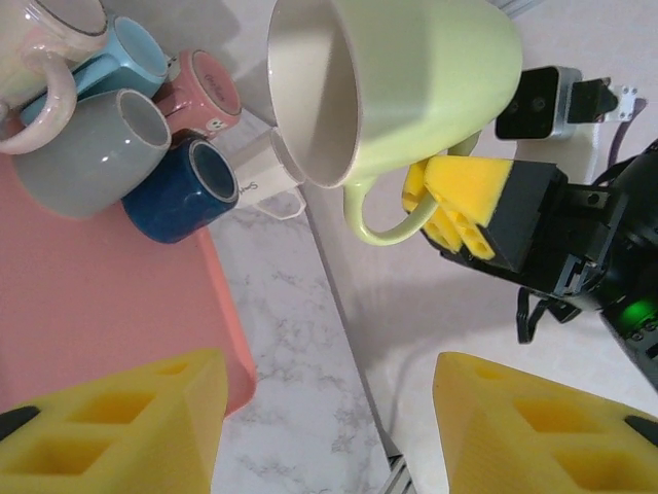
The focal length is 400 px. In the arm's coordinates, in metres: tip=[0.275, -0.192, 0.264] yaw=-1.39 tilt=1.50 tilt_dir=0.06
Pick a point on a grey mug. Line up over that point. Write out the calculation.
Grey mug: at (93, 154)
Where the gripper would land: left of the image
Error right in the image ≈ -0.055 m (measured in the arm's xy plane; from this camera angle, the point appears right of the landing spot)
Error up in the image ≈ 0.214 m
Image right, in the arm's axes = (cos(yaw), sin(yaw)) = (cos(-1.39), sin(-1.39)) = (0.180, -0.984)
Image up, in the arm's axes = (-sin(yaw), cos(yaw)) = (0.984, 0.180)
Move = error right · image right + error up · image up = -0.055 · (0.180, -0.984) + 0.214 · (0.984, 0.180) = (0.201, 0.093) m
Goal = tip + move = (0.275, -0.192) + (0.201, 0.093) = (0.476, -0.099) m
Distance to move = √(0.201² + 0.093²) = 0.221 m
Lined up before moving (within 0.02 m)? 0.221 ≥ 0.02, so no
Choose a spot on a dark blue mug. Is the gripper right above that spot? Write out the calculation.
Dark blue mug: at (180, 190)
Where the gripper would land: left of the image
Error right in the image ≈ 0.016 m
Error up in the image ≈ 0.271 m
Image right, in the arm's axes = (cos(yaw), sin(yaw)) = (cos(-1.39), sin(-1.39)) = (0.180, -0.984)
Image up, in the arm's axes = (-sin(yaw), cos(yaw)) = (0.984, 0.180)
Move = error right · image right + error up · image up = 0.016 · (0.180, -0.984) + 0.271 · (0.984, 0.180) = (0.270, 0.033) m
Goal = tip + move = (0.275, -0.192) + (0.270, 0.033) = (0.545, -0.159) m
Distance to move = √(0.270² + 0.033²) = 0.272 m
Lined up (within 0.02 m)? 0.272 ≥ 0.02, so no
